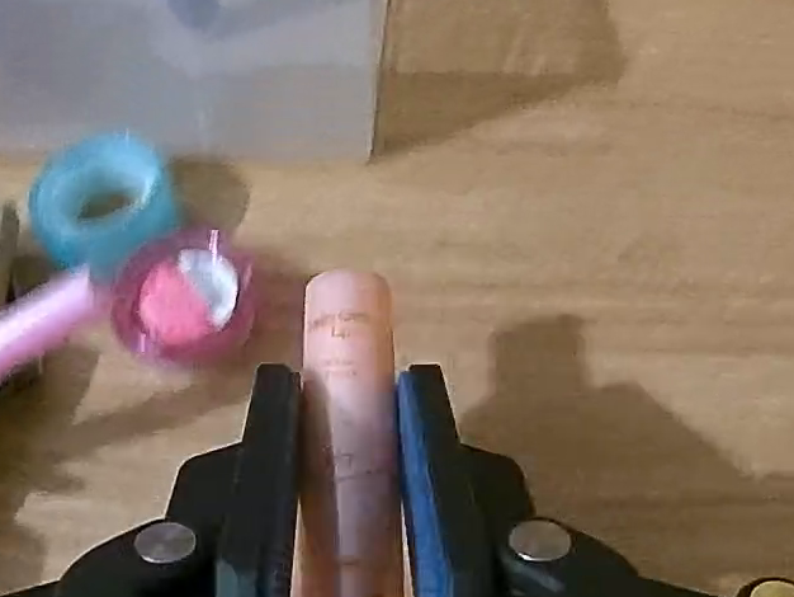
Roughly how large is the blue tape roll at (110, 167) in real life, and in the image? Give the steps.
Real size ≈ 3.8 cm
Opposite edges: (41, 243), (164, 160)
Apparent size = √((164 − 41)² + (243 − 160)²) = 148 px
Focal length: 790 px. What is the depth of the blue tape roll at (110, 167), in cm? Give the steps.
Distance = focal length × real size / apparent size = 790 × 3.8 / 148 = 20.3 cm
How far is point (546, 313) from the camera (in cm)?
17.7
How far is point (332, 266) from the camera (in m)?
0.19
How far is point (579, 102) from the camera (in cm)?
22.8
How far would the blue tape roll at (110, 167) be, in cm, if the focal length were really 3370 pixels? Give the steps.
Distance = focal length × real size / apparent size = 3370 × 3.8 / 148 = 86.5 cm
